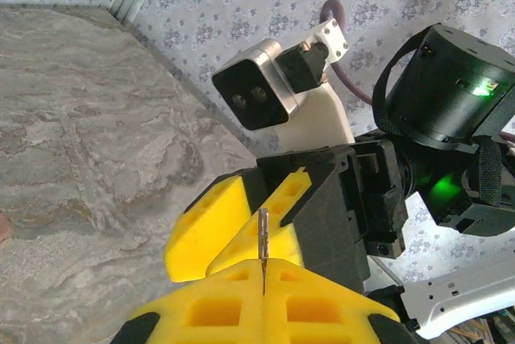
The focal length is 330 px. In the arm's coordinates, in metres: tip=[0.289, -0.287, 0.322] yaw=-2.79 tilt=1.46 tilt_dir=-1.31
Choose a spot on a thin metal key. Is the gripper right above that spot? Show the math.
Thin metal key: pixel (263, 213)
Going straight down, the gripper lands: below the image
Offset right in the image ≈ -0.001 m
Offset up in the image ≈ 0.024 m
Image right, in the arm's axes = (cos(yaw), sin(yaw)) = (cos(-2.79), sin(-2.79)) = (-0.939, -0.344)
Image up, in the arm's axes = (-sin(yaw), cos(yaw)) = (0.344, -0.939)
Move = offset right × image right + offset up × image up = -0.001 × (-0.939, -0.344) + 0.024 × (0.344, -0.939) = (0.009, -0.022) m
Goal = tip + move = (0.289, -0.287) + (0.009, -0.022) = (0.298, -0.309) m
Length of the move = √(0.009² + (-0.022)²) = 0.024 m
Lined up (within 0.02 m)? 0.024 ≥ 0.02, so no
